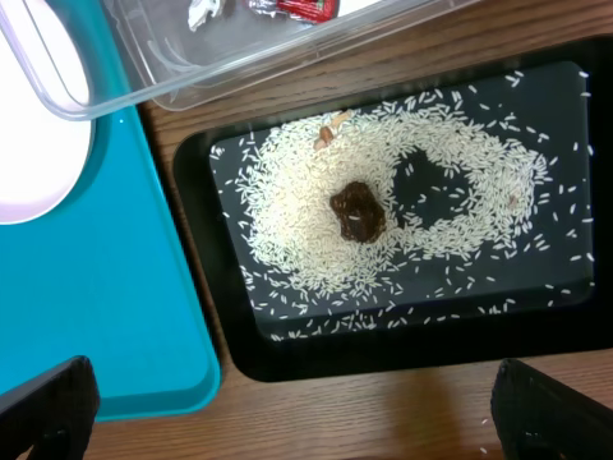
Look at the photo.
The side-to-side move that centers the gripper on the black tray located at (598, 318) is 21 cm right.
The gripper's remaining advance to be level with the black tray located at (598, 318) is 16 cm.
